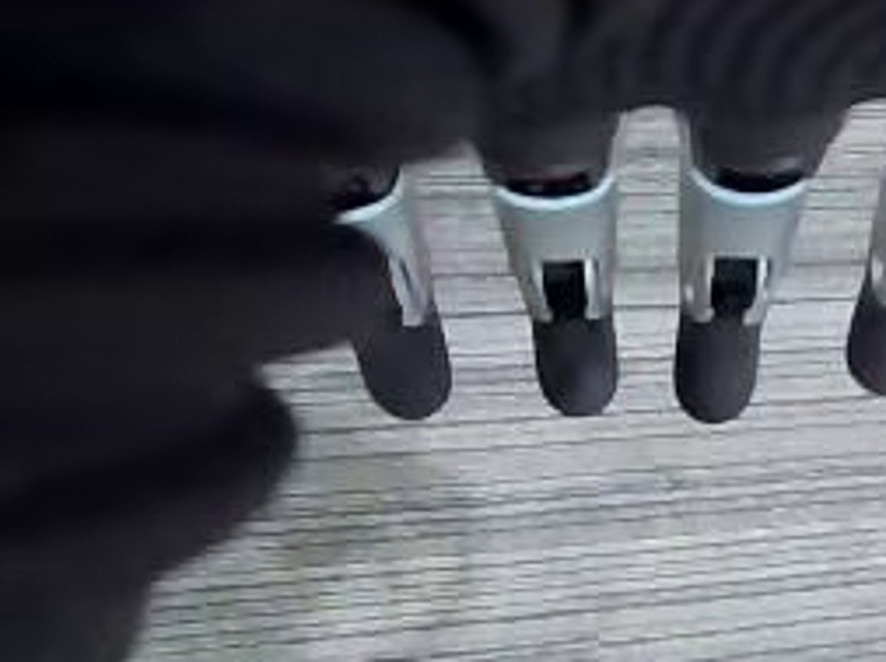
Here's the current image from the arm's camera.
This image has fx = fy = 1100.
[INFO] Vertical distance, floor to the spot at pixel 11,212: 21 inches
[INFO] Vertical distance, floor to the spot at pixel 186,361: 21 inches
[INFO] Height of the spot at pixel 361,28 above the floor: 21 inches
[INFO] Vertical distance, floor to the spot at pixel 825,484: 0 inches
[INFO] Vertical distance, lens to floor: 24 inches
